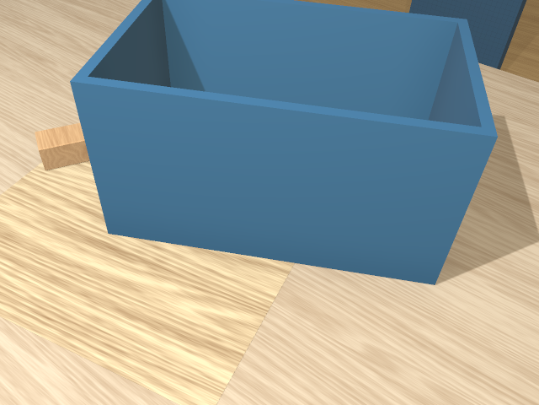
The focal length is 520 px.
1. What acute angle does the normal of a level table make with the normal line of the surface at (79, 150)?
90 deg
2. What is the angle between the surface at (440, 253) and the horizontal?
90 deg
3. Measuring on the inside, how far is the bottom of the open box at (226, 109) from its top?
13.1 cm
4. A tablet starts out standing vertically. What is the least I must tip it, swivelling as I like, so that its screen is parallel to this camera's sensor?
43 deg
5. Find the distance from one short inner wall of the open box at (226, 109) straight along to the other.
24.4 cm
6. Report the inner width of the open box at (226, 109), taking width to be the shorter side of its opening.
14.6 cm
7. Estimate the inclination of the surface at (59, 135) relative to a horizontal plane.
0 deg
